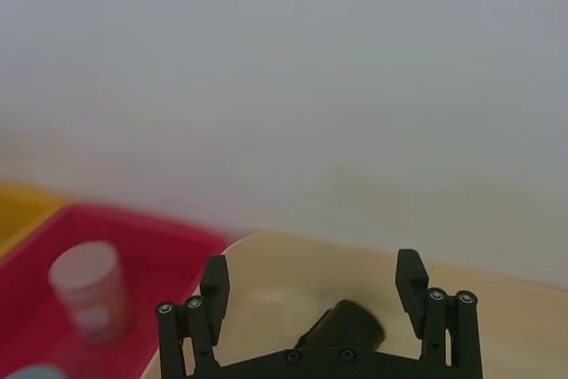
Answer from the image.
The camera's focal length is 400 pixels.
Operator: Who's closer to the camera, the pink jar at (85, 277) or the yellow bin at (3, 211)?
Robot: pink jar
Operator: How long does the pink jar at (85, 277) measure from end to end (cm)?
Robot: 9
